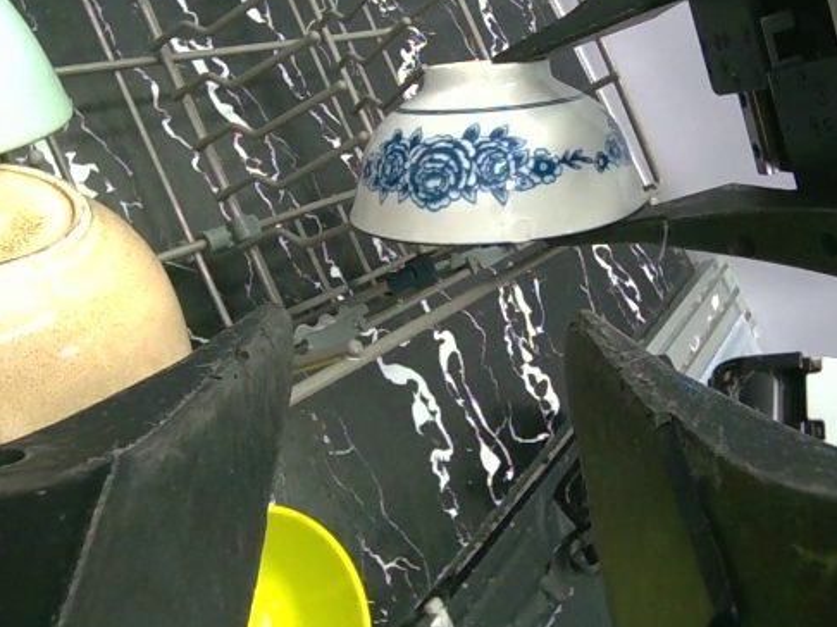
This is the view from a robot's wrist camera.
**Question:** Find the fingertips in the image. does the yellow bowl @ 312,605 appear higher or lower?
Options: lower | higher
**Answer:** lower

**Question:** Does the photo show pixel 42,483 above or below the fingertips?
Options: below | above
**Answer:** below

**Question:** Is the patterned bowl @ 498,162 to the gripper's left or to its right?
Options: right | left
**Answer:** right

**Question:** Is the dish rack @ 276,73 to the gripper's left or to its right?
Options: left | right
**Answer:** left

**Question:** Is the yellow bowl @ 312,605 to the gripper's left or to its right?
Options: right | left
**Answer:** left

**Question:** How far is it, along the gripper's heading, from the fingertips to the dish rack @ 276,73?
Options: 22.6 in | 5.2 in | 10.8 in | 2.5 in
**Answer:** 10.8 in

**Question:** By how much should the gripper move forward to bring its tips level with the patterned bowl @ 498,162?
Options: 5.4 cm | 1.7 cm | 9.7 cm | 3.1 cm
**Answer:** 9.7 cm

